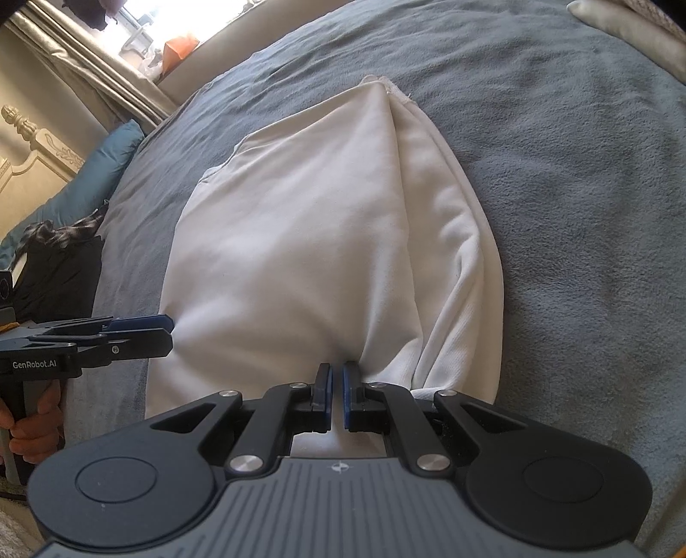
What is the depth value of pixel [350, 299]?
Around 16.2 centimetres.

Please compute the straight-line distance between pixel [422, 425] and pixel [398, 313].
Around 7.9 centimetres.

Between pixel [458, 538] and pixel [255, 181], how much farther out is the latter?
Around 21.7 centimetres.

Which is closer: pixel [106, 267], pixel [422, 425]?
Pixel [422, 425].

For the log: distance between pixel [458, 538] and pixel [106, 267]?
Around 65.2 centimetres.

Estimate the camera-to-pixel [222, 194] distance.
Around 27.1 centimetres.

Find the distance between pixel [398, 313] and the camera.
Around 14.8 centimetres.

